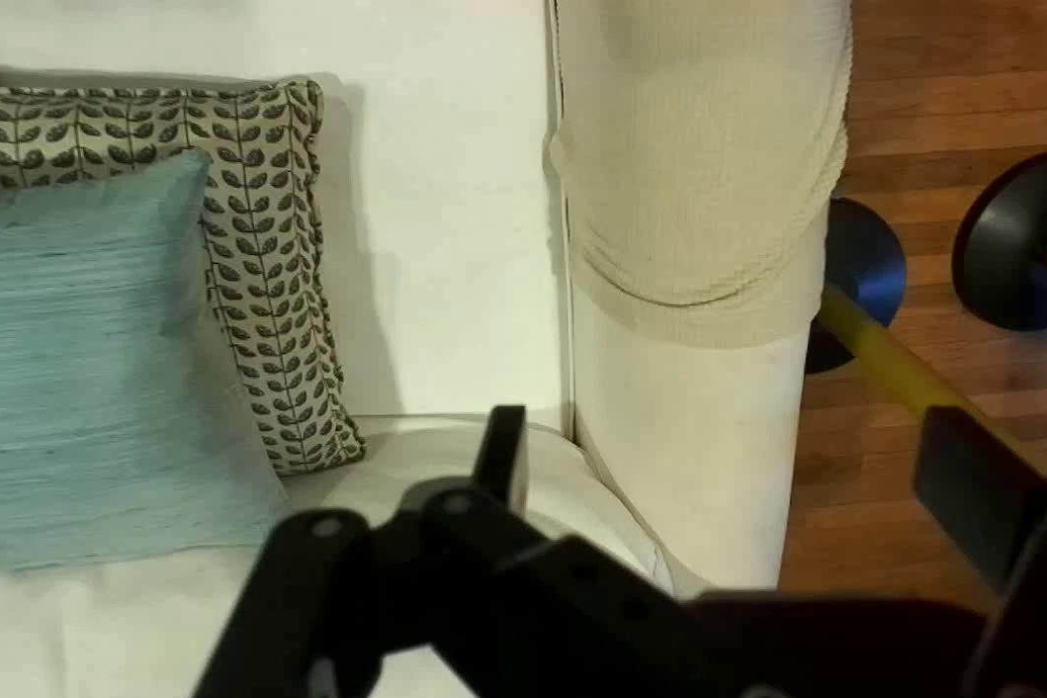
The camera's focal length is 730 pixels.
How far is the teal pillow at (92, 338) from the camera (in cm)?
63.7
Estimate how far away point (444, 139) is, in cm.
76.6
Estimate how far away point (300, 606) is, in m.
0.092
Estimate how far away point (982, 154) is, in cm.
138.3
